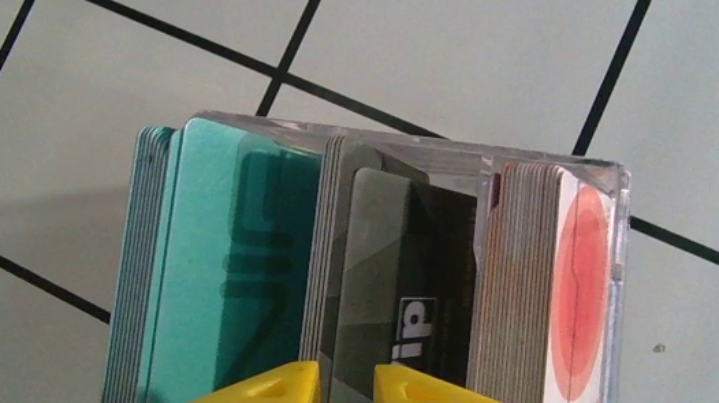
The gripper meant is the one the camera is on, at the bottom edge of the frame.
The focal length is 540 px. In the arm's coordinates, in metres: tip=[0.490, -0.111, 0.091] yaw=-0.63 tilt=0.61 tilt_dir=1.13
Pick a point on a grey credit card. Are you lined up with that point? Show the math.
Grey credit card: pixel (409, 254)
Going straight down, the gripper lands at: (357, 370)
Error right in the image ≈ 0.012 m
Error up in the image ≈ 0.025 m
Image right, in the arm's axes = (cos(yaw), sin(yaw)) = (cos(-0.63), sin(-0.63)) = (0.808, -0.589)
Image up, in the arm's axes = (-sin(yaw), cos(yaw)) = (0.589, 0.808)
Move = error right × image right + error up × image up = 0.012 × (0.808, -0.589) + 0.025 × (0.589, 0.808) = (0.024, 0.013) m
Target = tip + move = (0.490, -0.111) + (0.024, 0.013) = (0.514, -0.098) m
Distance to move = √(0.024² + 0.013²) = 0.027 m
Lined up (within 0.02 m)? 0.027 ≥ 0.02, so no
